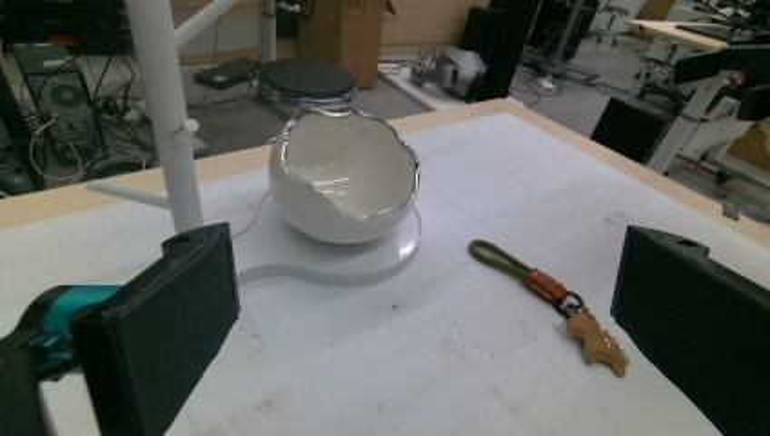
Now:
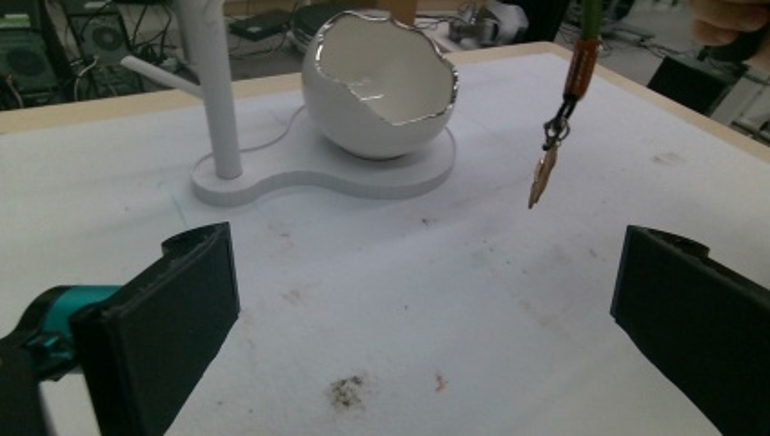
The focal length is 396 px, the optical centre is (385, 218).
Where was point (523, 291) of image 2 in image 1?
[493, 377]
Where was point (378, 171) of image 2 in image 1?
[347, 258]
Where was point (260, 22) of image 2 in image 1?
[226, 71]
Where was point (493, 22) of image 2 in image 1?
[452, 68]
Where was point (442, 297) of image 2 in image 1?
[414, 391]
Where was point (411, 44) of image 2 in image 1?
[372, 132]
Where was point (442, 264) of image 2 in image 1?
[413, 354]
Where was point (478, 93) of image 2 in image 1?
[440, 160]
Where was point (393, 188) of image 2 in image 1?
[362, 275]
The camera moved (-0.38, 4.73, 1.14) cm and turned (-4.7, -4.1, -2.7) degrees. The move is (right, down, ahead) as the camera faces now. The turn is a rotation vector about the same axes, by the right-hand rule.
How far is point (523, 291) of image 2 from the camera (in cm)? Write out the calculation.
Match in image 1: (493, 377)
Lens distortion: small
Without the rotation = (493, 377) rotated by (4.7, 4.1, 2.7) degrees = (514, 349)
Parallax in y = 349 - 291 = 58 px
Pixels from centre = 349 - 218 = 131 px
Depth = (focal length × move down - pixels from centre × move ahead) / parallax = (396 × 4.73 - 131 × 1.14) / 58 = (1873.08 - 149.34) / 58 = 1723.74 / 58 = 29.7 cm
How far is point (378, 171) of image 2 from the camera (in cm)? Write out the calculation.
Match in image 1: (347, 258)
Lens distortion: small
Without the rotation = (347, 258) rotated by (4.7, 4.1, 2.7) degrees = (375, 224)
Parallax in y = 224 - 171 = 53 px
Pixels from centre = 224 - 218 = 6 px
Depth = (focal length × move down - pixels from centre × move ahead) / parallax = (396 × 4.73 - 6 × 1.14) / 53 = (1873.08 - 6.84) / 53 = 1866.24 / 53 = 35.2 cm
